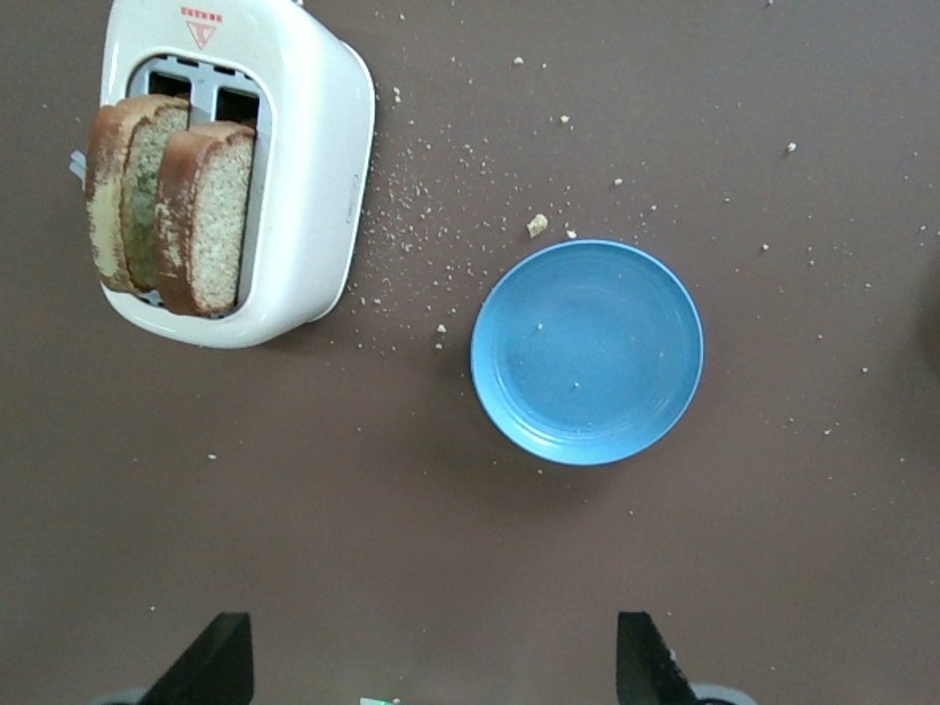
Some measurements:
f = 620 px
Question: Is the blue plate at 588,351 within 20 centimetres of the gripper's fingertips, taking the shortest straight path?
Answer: no

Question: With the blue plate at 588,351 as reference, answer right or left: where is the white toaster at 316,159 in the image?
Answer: left

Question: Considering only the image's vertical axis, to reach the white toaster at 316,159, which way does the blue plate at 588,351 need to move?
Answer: up

